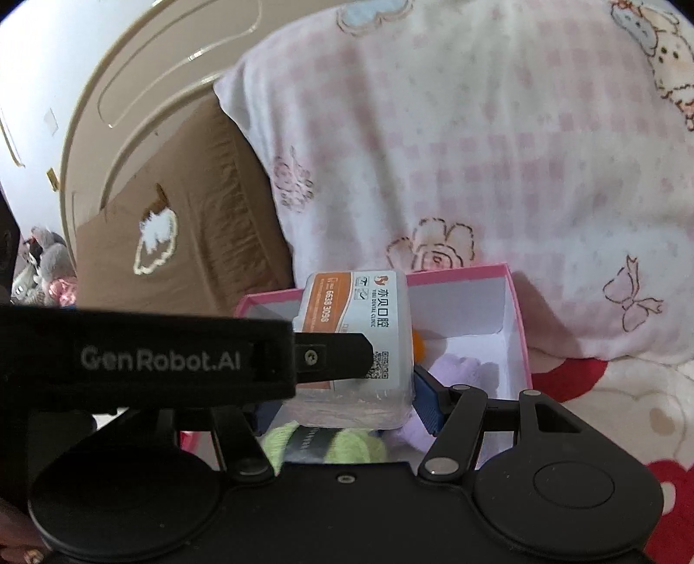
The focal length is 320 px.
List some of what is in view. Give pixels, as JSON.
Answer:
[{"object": "branded black strap", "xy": [160, 358]}]

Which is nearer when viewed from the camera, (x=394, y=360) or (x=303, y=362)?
(x=303, y=362)

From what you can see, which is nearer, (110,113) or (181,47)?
(181,47)

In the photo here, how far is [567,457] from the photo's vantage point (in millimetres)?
50

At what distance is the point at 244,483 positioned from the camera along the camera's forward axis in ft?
0.171

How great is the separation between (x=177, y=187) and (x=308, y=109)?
22.7cm

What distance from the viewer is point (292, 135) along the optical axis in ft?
0.959

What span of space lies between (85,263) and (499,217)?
31.61 inches

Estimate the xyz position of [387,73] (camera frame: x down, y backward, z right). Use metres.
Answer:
(-0.201, -0.235, 0.037)

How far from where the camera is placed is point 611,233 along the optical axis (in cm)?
21.2

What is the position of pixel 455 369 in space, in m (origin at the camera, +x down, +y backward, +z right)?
(0.067, -0.295, 0.106)

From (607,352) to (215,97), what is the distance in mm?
555

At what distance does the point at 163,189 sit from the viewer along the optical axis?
39.6 centimetres

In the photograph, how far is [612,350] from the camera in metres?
0.242

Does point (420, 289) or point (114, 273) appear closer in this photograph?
point (420, 289)

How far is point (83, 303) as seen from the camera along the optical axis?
54.5cm

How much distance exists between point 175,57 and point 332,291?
47.1 centimetres

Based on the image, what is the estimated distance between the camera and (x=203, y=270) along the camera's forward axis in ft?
1.291
